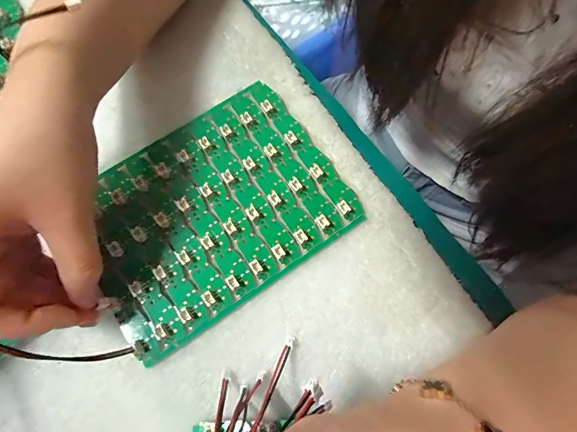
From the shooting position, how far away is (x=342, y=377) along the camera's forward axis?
0.701ft

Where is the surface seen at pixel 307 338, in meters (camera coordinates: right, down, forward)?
(0.011, 0.075, 0.219)

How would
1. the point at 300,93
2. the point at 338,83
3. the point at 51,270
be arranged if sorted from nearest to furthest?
the point at 51,270
the point at 300,93
the point at 338,83

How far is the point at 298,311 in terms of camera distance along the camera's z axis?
22.3 cm

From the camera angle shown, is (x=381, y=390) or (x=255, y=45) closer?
(x=381, y=390)

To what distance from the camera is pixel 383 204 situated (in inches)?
9.53

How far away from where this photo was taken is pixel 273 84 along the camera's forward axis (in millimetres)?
265

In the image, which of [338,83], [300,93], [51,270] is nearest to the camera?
[51,270]

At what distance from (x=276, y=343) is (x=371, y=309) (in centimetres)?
6.3

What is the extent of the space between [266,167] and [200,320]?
10.8 cm

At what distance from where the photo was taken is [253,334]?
0.220 meters

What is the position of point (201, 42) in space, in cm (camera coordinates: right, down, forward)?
(-6.8, -13.6, 27.5)

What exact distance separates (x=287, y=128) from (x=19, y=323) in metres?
0.189

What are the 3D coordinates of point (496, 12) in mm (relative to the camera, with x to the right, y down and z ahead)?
(111, -108, 189)

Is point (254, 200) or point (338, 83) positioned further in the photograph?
point (338, 83)

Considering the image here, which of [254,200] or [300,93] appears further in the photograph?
[300,93]

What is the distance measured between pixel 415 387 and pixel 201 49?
26.6 centimetres

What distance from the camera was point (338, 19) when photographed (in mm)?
531

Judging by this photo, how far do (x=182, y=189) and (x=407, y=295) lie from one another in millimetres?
163

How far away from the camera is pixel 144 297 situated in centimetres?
22.1

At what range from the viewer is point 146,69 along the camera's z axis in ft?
0.828

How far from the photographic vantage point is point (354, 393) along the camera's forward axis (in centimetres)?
20.9

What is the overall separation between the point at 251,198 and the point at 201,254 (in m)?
0.049
